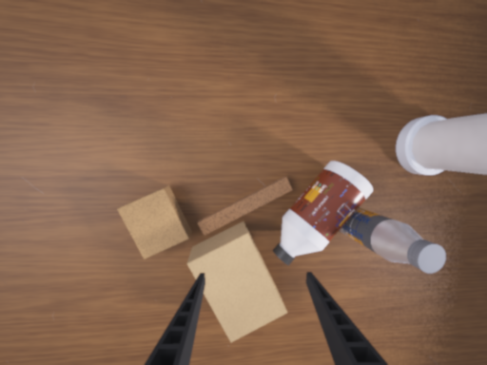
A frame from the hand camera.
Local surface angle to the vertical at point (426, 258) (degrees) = 90
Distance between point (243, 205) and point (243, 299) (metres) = 0.125
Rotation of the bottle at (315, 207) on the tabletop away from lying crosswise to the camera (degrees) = 50
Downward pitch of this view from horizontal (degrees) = 81
